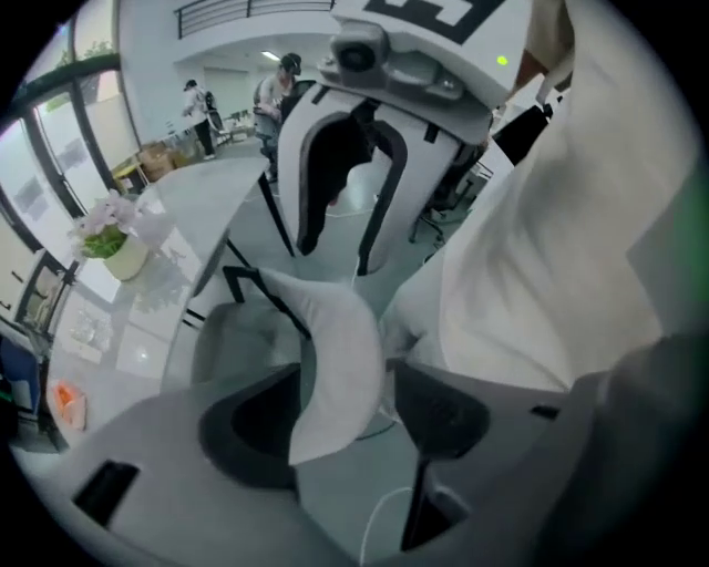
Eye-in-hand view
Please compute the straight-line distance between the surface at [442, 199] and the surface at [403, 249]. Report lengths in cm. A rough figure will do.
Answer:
Around 58 cm, point to point.
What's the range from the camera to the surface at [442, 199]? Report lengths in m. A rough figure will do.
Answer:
Depth: 1.24 m.
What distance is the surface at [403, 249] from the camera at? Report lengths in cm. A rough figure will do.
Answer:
It's roughly 157 cm from the lens.
